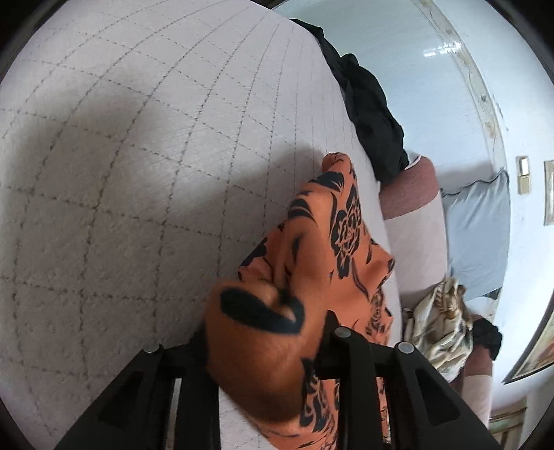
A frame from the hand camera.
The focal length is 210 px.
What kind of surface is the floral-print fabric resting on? A pale quilted cover
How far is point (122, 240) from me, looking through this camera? 8.0 cm.
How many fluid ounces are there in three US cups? Three US cups equal 24 US fluid ounces.
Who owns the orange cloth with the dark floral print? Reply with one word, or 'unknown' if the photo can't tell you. Unknown
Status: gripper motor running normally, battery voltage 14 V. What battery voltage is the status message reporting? 14 V
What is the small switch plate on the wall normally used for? A wall switch is normally used to turn lights or other electrical devices on and off.
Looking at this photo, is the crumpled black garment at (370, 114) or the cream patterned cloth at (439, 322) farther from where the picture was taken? The cream patterned cloth.
